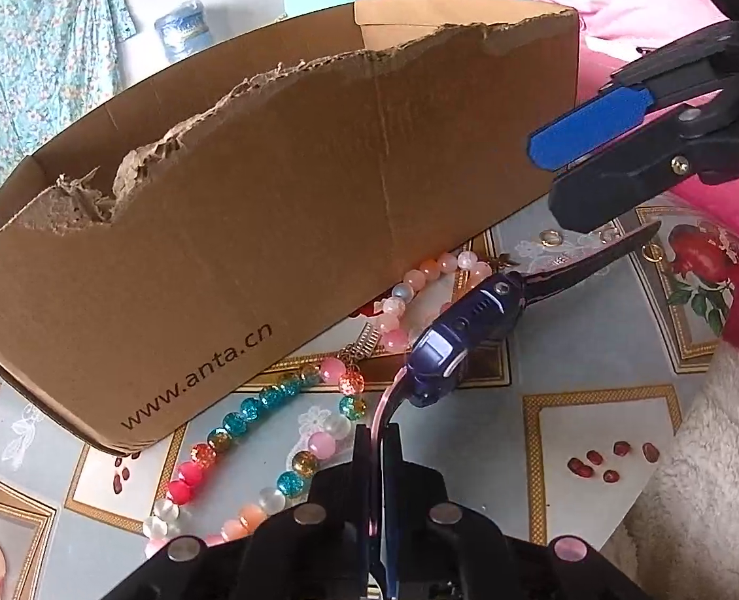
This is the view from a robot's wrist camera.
- I want to know how far pixel <119, 467> is from pixel <65, 172>.
(1) 16 cm
(2) 11 cm
(3) 8 cm
(4) 23 cm
- (4) 23 cm
- Compute the depth of pixel <545, 319> in camera coordinates.
(1) 30 cm
(2) 16 cm
- (2) 16 cm
- Which one is deeper in the image, pixel <537, 200> or pixel <181, 57>?
(1) pixel <537, 200>
(2) pixel <181, 57>
- (2) pixel <181, 57>
- Based on this photo, what's the distance between pixel <675, 510> and pixel <181, 57>?
(1) 386 cm
(2) 214 cm
(3) 1261 cm
(4) 698 cm
- (2) 214 cm
- Kindly provide the distance between pixel <545, 319> and pixel <537, 200>.
(1) 9 cm
(2) 16 cm
(3) 27 cm
- (1) 9 cm
- please estimate depth for pixel <430, 438>
(1) 7 cm
(2) 3 cm
(3) 14 cm
(4) 2 cm
- (3) 14 cm
- Would you say pixel <65, 172> sits under 10 cm away from the camera?
(1) No
(2) Yes
- (1) No
- I'd like the distance from the camera to pixel <675, 510>.
(1) 9 cm
(2) 3 cm
(3) 2 cm
(4) 6 cm
- (1) 9 cm
